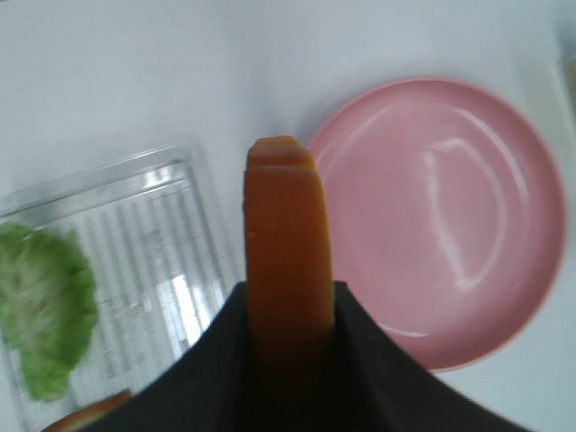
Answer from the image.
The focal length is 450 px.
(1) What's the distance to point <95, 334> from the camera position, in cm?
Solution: 32.5
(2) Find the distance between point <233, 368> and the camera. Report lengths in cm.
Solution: 7.9
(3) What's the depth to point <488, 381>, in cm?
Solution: 35.6
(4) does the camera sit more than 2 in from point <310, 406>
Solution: yes
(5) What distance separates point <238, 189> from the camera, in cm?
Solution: 34.2
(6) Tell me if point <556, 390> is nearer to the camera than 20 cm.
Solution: no
